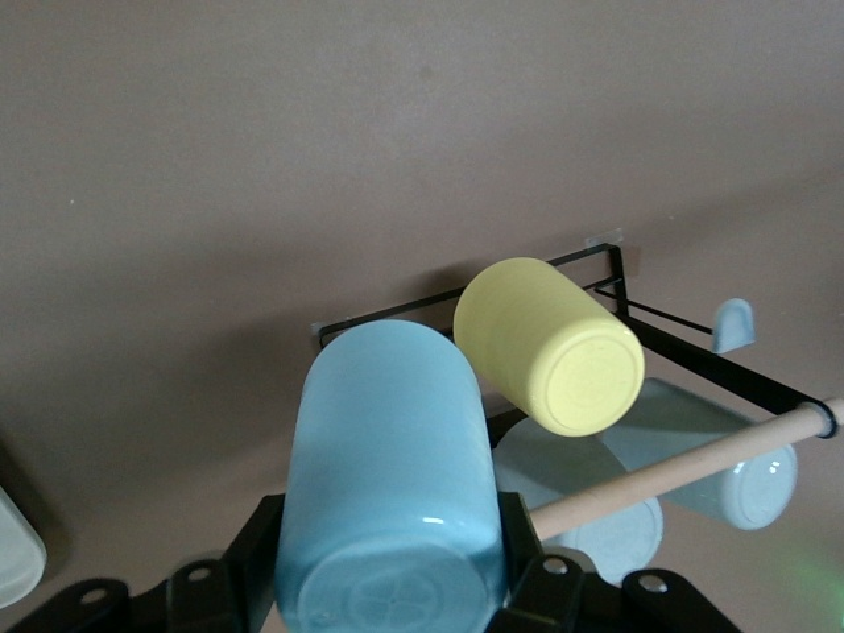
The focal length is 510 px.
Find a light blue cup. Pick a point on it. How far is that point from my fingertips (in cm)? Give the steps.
Where the fingertips would meet: pixel (394, 515), depth ≈ 16.4 cm
Light blue cup: pixel (391, 540), depth ≈ 11.4 cm
Ahead = object depth − fingertip depth = 11.4 − 16.4 = -5.0 cm
Right of the fingertips ≈ 0.2 cm
Down from the fingertips ≈ -1.3 cm
Distance = √(ahead² + right² + down²) = √((-5.0)² + 0.2² + (-1.3)²) = 5.2 cm
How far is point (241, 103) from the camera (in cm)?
30.8
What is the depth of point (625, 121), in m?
0.370
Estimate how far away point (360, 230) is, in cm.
34.6
